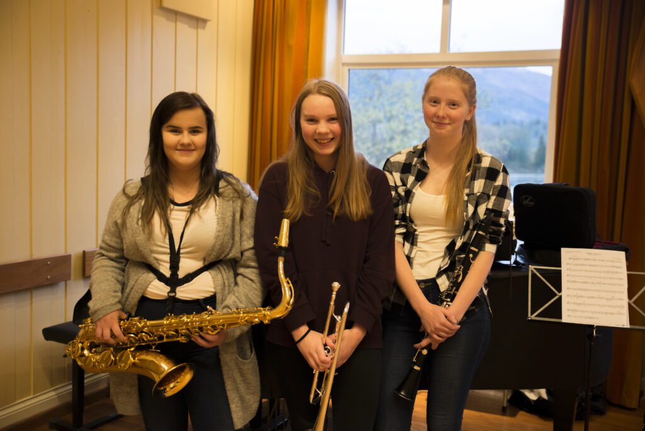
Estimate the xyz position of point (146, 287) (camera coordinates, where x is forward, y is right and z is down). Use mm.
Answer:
(1767, -545, 221)

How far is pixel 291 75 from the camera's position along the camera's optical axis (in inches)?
167

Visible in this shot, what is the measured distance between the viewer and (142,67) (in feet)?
11.3

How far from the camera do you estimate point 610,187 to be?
3.53 meters

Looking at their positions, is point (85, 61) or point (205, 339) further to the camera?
point (85, 61)

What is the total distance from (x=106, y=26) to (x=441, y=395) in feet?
8.61

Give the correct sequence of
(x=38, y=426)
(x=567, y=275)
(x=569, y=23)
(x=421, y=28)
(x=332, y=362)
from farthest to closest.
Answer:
1. (x=421, y=28)
2. (x=569, y=23)
3. (x=38, y=426)
4. (x=567, y=275)
5. (x=332, y=362)

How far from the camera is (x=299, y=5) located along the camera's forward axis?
4258 millimetres

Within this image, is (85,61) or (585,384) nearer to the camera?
(585,384)

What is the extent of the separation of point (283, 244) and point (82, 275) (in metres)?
1.93

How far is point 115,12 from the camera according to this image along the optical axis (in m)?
3.21

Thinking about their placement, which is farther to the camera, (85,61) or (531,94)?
(531,94)

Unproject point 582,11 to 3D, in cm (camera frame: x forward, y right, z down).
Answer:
(352, 160, -126)

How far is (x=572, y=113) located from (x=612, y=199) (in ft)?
1.93

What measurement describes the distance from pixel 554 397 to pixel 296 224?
158 centimetres

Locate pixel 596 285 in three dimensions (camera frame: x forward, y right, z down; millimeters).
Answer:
(2078, 996, 256)

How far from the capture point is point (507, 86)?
416cm

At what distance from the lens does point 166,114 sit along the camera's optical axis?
1.82 m

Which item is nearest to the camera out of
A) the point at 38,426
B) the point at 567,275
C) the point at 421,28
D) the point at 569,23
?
the point at 567,275

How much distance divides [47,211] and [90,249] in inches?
14.0

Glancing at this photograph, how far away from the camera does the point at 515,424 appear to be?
3252 millimetres

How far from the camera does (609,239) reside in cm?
352

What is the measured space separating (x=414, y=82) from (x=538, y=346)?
99.2 inches
